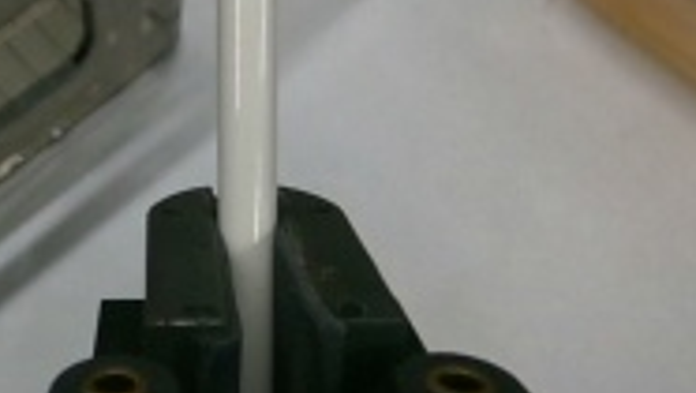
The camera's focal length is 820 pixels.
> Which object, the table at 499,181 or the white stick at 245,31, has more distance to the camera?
table
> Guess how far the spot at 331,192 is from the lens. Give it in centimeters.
21.2
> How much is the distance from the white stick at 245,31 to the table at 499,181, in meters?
0.137
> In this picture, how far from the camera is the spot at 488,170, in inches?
8.8
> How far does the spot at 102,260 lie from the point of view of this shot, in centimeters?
19.3
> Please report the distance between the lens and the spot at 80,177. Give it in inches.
7.8
